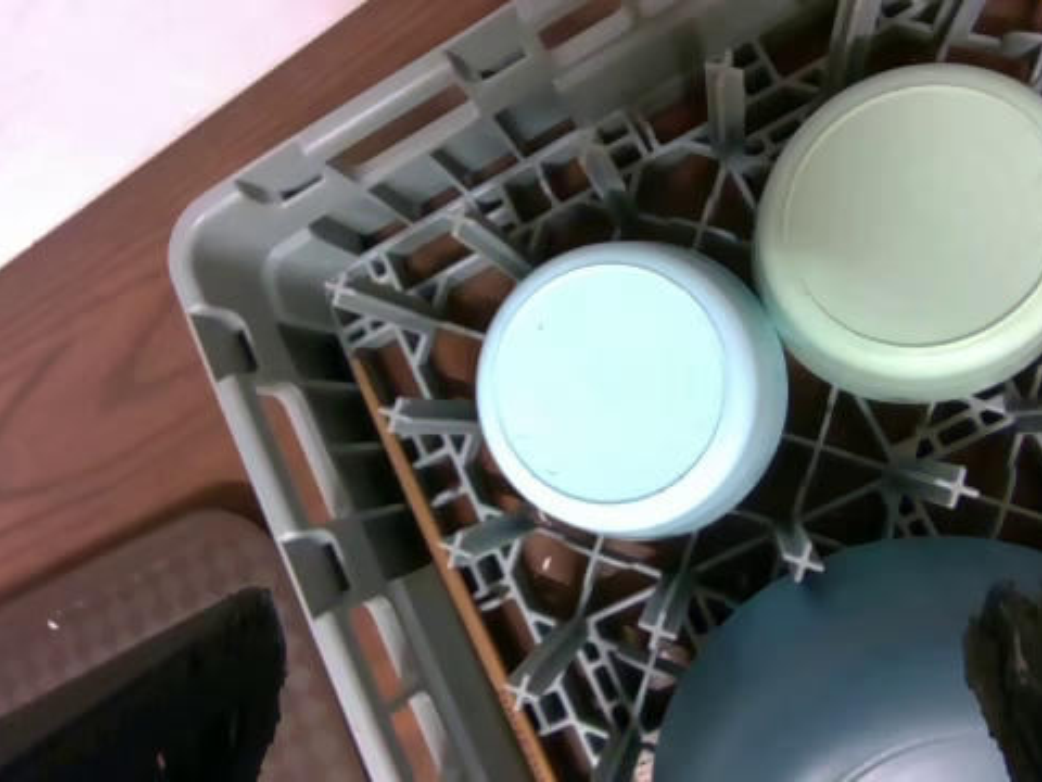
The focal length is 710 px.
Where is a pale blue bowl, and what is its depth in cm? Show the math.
Location: (621, 392)
Opposite edges: (476, 392), (786, 392)
Apparent size = 786 - 476 = 310 px
Real size ~ 10.7 cm
Distance from the camera = focal length * real size / apparent size = 710 * 10.7 / 310 = 24.5 cm
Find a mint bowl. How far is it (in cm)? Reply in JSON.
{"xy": [925, 218], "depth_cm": 21.6}
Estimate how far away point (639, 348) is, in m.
0.23
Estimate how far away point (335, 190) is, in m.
0.29
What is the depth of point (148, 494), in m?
0.38
